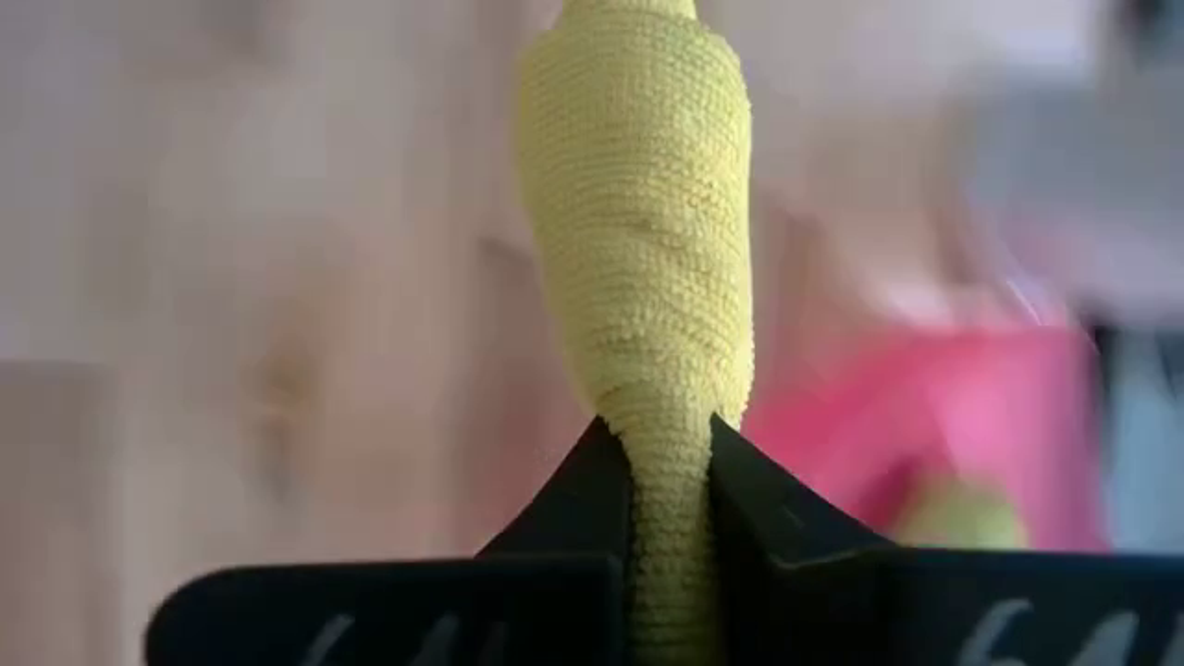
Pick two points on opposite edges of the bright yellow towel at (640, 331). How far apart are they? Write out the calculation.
Real size ≈ 3.1 cm
Opposite edges: (563, 332), (750, 331)
Apparent size = √((750 − 563)² + (332 − 331)²) = 187 px
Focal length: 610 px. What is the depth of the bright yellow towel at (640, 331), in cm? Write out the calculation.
Depth = focal length × real size ÷ apparent size = 610 × 3.1 ÷ 187 = 10.1 cm
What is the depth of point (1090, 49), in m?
0.349
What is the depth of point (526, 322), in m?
0.204
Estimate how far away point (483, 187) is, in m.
0.194
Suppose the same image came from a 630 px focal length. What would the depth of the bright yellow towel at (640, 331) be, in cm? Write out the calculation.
Depth = focal length × real size ÷ apparent size = 630 × 3.1 ÷ 187 = 10.4 cm
